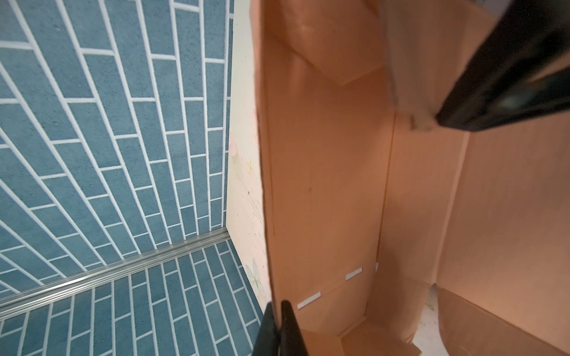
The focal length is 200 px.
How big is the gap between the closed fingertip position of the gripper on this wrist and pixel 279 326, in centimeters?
1.8

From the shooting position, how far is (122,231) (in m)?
0.51

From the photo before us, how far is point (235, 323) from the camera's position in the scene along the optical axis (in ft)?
1.80

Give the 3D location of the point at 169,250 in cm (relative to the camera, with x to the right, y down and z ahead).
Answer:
(-33.7, 16.4, 62.5)

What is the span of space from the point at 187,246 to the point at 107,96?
44.4cm

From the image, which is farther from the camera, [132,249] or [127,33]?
[132,249]

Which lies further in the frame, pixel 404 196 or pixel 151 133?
pixel 151 133

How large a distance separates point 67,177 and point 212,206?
31.6 cm

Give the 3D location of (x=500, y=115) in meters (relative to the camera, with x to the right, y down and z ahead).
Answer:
(0.073, -0.024, 0.065)

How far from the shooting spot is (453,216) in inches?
4.87

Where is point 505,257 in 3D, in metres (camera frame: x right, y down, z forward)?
(0.124, 0.031, 0.108)

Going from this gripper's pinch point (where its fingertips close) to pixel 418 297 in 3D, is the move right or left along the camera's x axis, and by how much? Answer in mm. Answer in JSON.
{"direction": "right", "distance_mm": 101}

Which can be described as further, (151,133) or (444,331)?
(151,133)

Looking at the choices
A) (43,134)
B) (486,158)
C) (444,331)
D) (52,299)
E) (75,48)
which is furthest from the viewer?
(52,299)

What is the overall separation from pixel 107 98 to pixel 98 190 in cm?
18.9

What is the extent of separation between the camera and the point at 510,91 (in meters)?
0.06

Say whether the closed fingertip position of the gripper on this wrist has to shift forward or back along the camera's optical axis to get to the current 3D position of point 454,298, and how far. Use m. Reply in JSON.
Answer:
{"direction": "forward", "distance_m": 0.034}

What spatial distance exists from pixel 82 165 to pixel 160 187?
14.2 centimetres

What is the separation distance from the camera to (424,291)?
13.8 cm

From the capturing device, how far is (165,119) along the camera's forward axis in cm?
38.4

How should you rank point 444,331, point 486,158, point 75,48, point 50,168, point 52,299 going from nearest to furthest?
point 486,158 → point 444,331 → point 75,48 → point 50,168 → point 52,299

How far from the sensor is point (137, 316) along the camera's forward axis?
20.46 inches

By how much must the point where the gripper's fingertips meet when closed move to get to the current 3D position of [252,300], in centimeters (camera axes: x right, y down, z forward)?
(-7.3, 24.4, 50.4)

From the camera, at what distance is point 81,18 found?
25.6 centimetres

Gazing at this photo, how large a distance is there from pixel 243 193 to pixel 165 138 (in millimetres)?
192

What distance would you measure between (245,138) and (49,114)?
0.958ft

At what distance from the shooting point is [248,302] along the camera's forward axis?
1.946 feet
